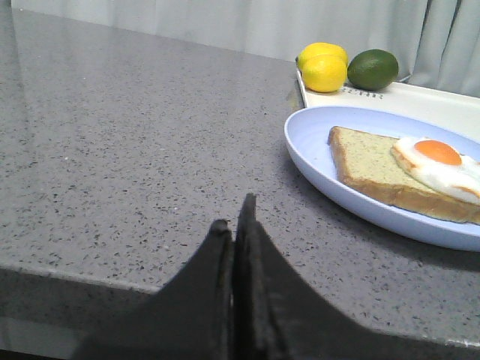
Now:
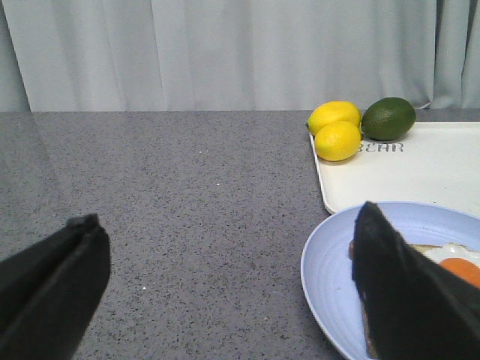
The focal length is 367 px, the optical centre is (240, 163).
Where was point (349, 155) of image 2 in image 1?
[333, 88]
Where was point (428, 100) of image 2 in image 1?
[408, 73]
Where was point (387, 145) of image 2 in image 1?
[368, 93]
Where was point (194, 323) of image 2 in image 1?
[168, 157]
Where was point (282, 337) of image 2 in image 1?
[256, 179]
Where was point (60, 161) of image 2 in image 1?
[37, 42]
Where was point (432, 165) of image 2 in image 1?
[408, 111]
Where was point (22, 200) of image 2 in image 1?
out of view
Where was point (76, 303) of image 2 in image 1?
on the gripper
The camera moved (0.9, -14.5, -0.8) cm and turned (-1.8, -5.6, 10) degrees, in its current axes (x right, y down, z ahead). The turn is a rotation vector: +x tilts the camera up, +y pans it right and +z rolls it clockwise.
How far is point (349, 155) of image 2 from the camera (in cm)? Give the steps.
Same point in image 1: (333, 88)
Lens distortion: small
Corrected for the turn = (333, 88) rotated by (1.8, 5.6, -10) degrees = (357, 55)
Parallax in y = 55 - 155 = -100 px
Pixels from centre = 55 - 163 = -108 px
Depth = (focal length * move down - pixels from centre * move ahead) / parallax = (367 * (-14.5) - (-108) * (-0.8)) / (-100) = (-5321.5 - 86.4) / (-100) = -5407.9 / (-100) = 54.1 cm
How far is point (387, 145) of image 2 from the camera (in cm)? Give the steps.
Same point in image 1: (368, 93)
Lens distortion: small
Corrected for the turn = (368, 93) rotated by (1.8, 5.6, -10) degrees = (395, 53)
Parallax in y = 53 - 145 = -92 px
Pixels from centre = 53 - 163 = -110 px
Depth = (focal length * move down - pixels from centre * move ahead) / parallax = (367 * (-14.5) - (-110) * (-0.8)) / (-92) = (-5321.5 - 88) / (-92) = -5409.5 / (-92) = 58.8 cm
